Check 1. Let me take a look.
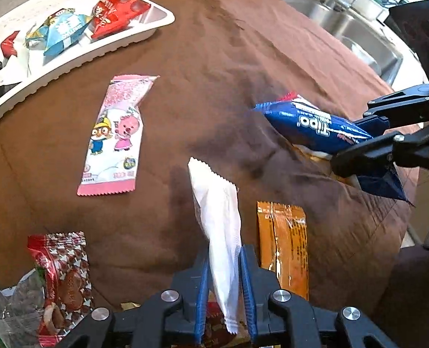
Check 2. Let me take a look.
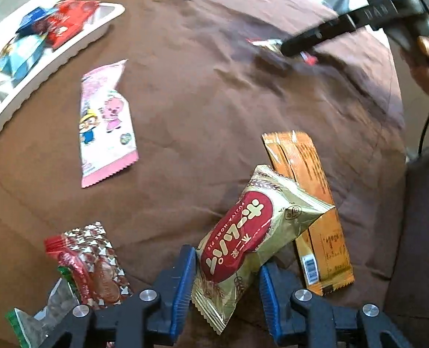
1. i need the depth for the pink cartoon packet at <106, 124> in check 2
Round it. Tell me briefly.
Close to 16 cm.
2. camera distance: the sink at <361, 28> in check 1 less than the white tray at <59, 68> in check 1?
no
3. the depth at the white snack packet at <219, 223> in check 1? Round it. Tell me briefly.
About 12 cm from the camera.
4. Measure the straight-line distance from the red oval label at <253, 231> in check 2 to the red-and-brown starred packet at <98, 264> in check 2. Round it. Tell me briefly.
approx 9 cm
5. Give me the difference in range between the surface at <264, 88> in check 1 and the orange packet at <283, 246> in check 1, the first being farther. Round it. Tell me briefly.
9 cm, approximately.
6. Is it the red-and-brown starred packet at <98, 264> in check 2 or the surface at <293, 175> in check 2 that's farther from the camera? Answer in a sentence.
It's the surface at <293, 175> in check 2.
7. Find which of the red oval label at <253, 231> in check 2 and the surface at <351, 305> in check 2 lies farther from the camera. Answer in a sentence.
The surface at <351, 305> in check 2 is farther.
